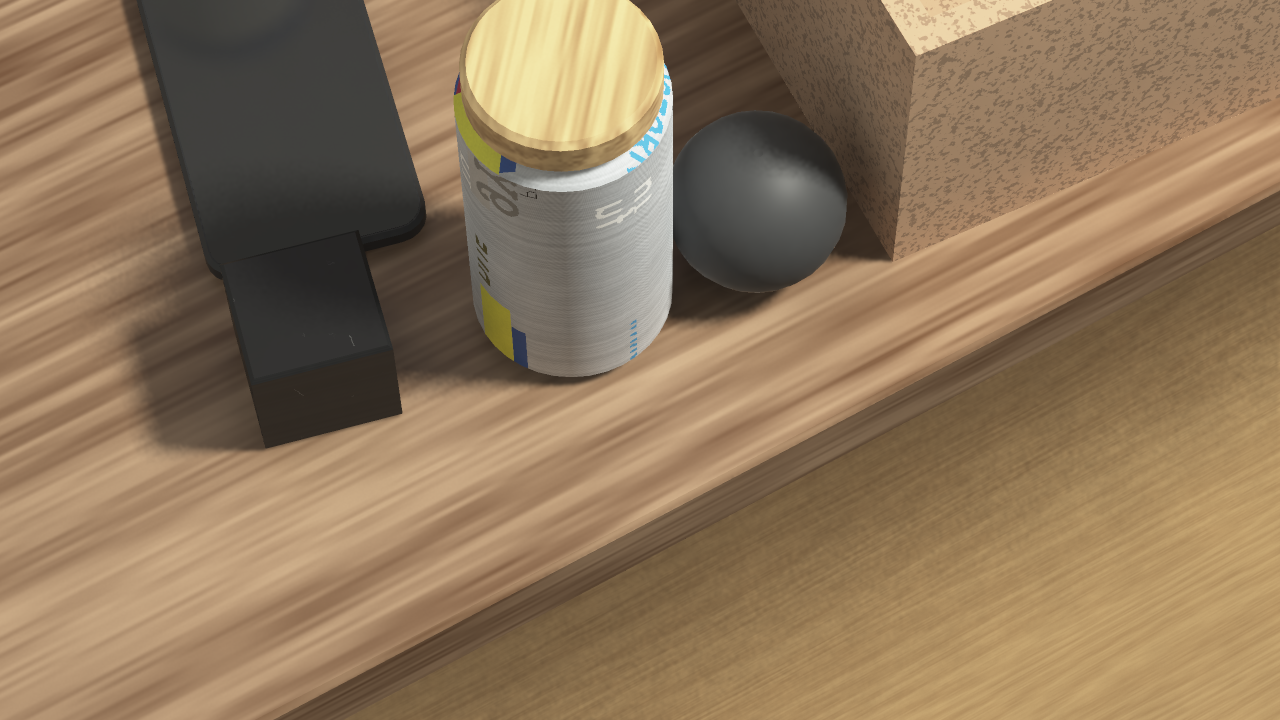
I'd like the distance from the camera to the spot at pixel [746, 130].
A. 2.989 metres B. 1.073 metres C. 4.989 metres D. 1.791 metres
Answer: B
How far away does the cube at [312, 338] sit from the point where this was shot?
A. 2.156 metres B. 1.051 metres
Answer: B
Farther one, the spot at pixel [1279, 701] or the spot at pixel [503, 24]?
A. the spot at pixel [1279, 701] B. the spot at pixel [503, 24]
Answer: A
camera to the ball at [757, 201] longer than camera to the spot at pixel [1231, 702]?
A. No B. Yes
Answer: A
Estimate how far from the lens the spot at pixel [731, 338] is.
A. 1.910 metres B. 1.102 metres
Answer: B
Along the viewing direction, how far away is the jar at [567, 181]?
A. 1.432 metres B. 0.989 metres C. 2.073 metres D. 3.002 metres
Answer: B
Between the spot at pixel [812, 537] and the spot at pixel [1230, 214], which is nearer the lens?
A. the spot at pixel [1230, 214] B. the spot at pixel [812, 537]
Answer: A
